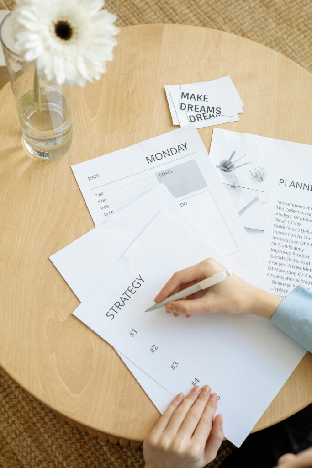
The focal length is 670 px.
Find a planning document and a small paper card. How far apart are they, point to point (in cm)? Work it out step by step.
Planning document: at (191, 339), depth ≈ 89.6 cm
Small paper card: at (207, 84), depth ≈ 104.1 cm
Gap across the image ≈ 37.2 cm
Depth gap = 104.1 - 89.6 = 14.5 cm
Straight-line distance = √(gap across the image² + depth gap²) = √(37.2² + 14.5²) = 39.9 cm
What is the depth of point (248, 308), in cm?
90.3
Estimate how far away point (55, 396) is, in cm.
86.7
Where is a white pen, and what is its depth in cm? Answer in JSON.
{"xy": [193, 289], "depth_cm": 87.4}
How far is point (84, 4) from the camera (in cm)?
76.7
